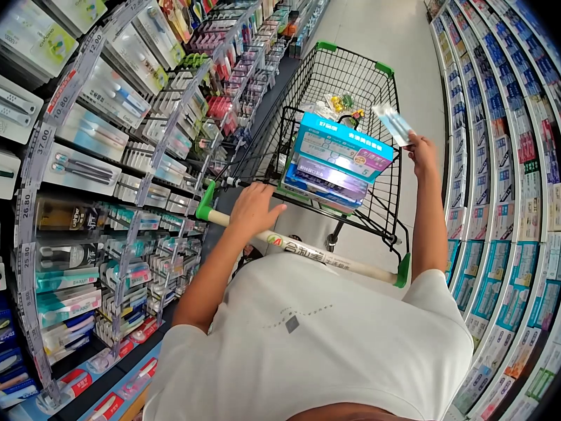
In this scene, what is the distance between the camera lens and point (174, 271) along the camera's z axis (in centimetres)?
81.2

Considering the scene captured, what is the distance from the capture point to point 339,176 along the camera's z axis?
531 millimetres

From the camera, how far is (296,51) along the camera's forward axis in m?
1.27

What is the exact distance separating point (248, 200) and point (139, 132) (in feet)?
1.31

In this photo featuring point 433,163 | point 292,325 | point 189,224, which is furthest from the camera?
point 189,224

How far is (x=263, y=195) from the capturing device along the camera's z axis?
442 millimetres

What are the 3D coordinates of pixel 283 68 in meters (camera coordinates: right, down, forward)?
(0.040, -1.073, 1.376)

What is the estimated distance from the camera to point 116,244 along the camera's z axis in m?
0.43

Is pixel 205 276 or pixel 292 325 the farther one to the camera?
pixel 205 276

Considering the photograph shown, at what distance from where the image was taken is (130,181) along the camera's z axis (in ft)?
1.47

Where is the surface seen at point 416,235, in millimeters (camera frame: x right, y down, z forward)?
(296, 52, 398)

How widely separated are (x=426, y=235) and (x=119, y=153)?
27.15 inches

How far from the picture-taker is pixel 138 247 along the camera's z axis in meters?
0.54

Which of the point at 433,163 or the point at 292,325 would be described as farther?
the point at 433,163

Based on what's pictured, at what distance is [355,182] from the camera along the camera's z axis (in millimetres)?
530

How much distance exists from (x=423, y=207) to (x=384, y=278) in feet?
0.60

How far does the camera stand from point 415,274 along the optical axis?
37.2 cm

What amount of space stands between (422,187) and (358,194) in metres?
0.18

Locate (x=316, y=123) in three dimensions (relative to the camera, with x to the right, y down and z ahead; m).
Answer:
(0.079, -0.186, 0.430)

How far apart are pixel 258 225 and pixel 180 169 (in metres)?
0.39

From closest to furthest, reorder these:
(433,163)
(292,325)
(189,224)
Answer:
1. (292,325)
2. (433,163)
3. (189,224)

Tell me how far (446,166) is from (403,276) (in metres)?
1.51
